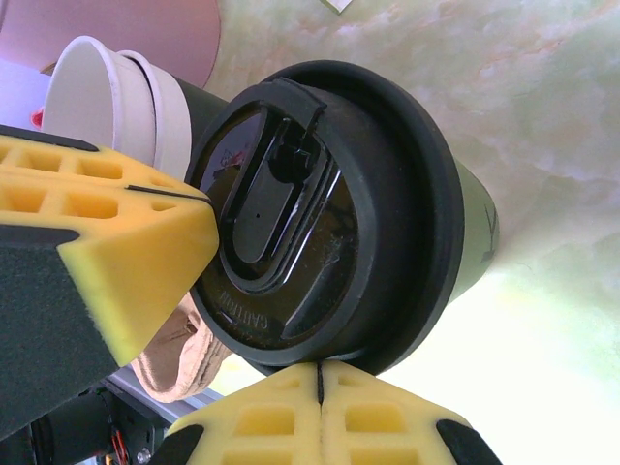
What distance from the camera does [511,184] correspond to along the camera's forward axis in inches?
6.65

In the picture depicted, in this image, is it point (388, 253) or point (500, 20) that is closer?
point (388, 253)

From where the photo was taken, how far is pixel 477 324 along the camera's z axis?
0.583ft

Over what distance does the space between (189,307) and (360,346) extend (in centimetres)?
22.8

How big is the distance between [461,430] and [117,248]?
69 millimetres

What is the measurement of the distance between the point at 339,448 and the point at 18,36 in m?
0.290

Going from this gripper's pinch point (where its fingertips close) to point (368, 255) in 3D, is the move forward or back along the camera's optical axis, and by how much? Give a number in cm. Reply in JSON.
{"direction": "back", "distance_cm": 2.0}

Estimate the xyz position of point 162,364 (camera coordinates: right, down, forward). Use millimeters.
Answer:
(-102, 89, 253)

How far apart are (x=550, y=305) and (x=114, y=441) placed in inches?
16.38

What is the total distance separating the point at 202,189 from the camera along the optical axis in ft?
0.374

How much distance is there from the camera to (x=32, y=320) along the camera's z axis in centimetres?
6.9

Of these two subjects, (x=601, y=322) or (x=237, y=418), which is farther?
(x=601, y=322)

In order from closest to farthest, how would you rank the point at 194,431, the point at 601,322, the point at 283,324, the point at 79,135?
the point at 194,431 < the point at 283,324 < the point at 601,322 < the point at 79,135

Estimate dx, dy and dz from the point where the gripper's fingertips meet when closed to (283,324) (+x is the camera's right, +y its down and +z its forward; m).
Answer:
(-0.009, -0.015, -0.003)

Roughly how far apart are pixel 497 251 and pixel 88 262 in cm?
16.1

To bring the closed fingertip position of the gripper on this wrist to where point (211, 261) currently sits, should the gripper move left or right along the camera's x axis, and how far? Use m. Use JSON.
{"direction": "left", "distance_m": 0.030}

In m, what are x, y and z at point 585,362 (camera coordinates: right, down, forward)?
(0.110, 0.052, 0.151)

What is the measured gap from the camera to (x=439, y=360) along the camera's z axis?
0.620 ft

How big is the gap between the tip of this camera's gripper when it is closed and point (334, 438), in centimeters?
3.4

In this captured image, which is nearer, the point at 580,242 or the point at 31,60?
the point at 580,242

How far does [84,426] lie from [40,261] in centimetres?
39.7

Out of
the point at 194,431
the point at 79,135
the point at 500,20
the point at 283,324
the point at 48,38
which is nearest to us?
the point at 194,431

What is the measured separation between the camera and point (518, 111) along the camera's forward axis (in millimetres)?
167

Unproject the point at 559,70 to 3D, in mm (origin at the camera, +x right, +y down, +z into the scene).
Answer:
(104, -69, 157)

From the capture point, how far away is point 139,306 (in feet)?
0.266

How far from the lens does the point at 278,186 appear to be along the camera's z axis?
88 mm

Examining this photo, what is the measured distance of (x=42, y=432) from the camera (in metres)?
0.341
